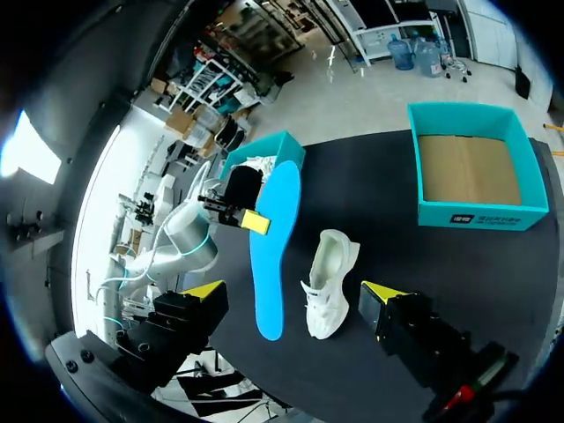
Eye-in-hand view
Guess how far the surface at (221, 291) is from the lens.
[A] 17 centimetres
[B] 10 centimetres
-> [B] 10 centimetres
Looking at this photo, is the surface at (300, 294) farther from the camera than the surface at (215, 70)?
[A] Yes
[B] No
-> [B] No
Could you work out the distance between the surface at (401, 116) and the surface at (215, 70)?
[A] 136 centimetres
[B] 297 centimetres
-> [B] 297 centimetres
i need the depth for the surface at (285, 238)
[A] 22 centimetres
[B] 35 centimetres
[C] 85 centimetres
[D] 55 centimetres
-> [A] 22 centimetres
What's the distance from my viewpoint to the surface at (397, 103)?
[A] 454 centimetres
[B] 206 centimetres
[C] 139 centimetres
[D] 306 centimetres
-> [C] 139 centimetres
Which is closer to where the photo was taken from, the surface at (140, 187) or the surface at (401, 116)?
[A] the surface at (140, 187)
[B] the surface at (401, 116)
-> [B] the surface at (401, 116)
